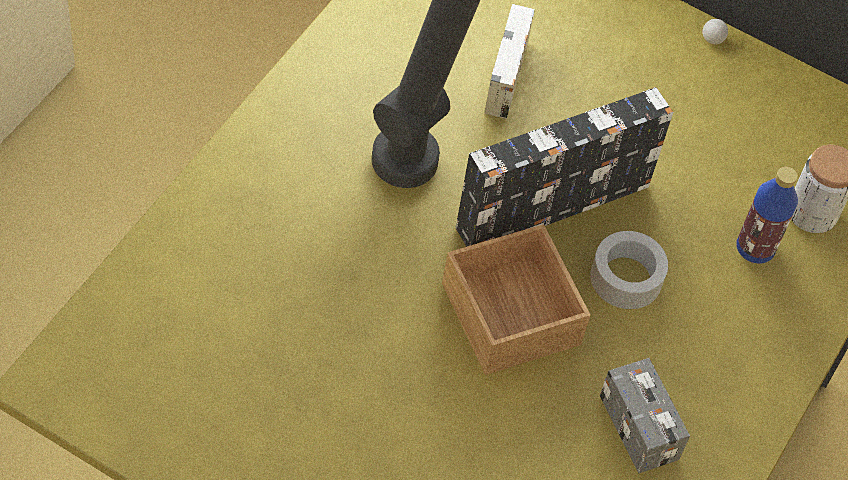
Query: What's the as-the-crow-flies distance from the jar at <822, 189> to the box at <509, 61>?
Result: About 0.53 metres.
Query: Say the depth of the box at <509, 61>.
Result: It's about 2.92 metres away.
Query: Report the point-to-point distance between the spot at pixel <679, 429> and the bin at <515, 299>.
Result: It's about 0.34 metres.
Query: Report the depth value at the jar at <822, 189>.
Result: It's about 2.79 metres away.
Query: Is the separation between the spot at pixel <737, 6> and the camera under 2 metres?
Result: Nope.
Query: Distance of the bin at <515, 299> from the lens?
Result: 2.77 metres, roughly.
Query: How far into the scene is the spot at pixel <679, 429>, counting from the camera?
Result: 2.59 metres or so.
